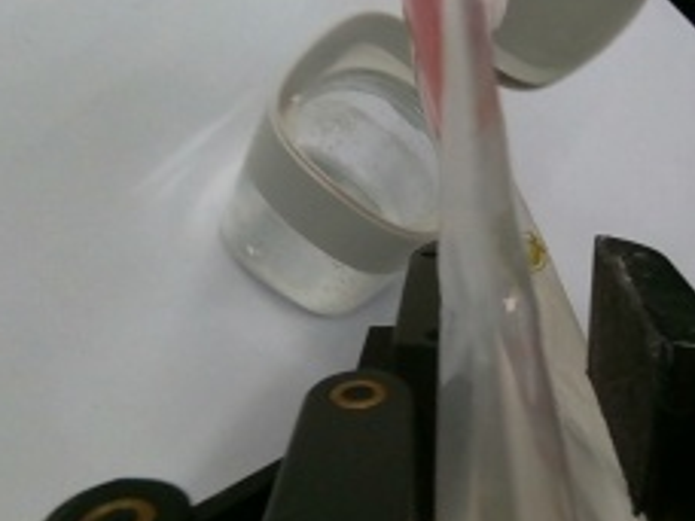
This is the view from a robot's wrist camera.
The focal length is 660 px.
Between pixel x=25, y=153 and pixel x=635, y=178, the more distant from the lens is pixel x=635, y=178.
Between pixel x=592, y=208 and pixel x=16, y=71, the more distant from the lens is pixel x=592, y=208.
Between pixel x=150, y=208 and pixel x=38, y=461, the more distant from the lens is pixel x=150, y=208.
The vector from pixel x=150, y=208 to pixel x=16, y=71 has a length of 7.5 centimetres.
